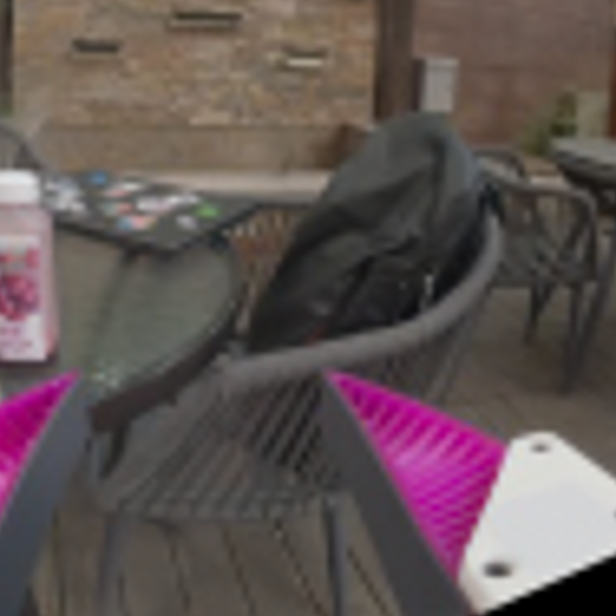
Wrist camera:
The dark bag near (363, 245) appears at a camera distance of 29 in.
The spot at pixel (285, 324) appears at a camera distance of 30 in.
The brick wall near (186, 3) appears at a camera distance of 122 in.
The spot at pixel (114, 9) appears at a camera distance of 116 in.
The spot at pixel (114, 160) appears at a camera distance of 133 in.
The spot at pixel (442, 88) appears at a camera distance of 158 in.
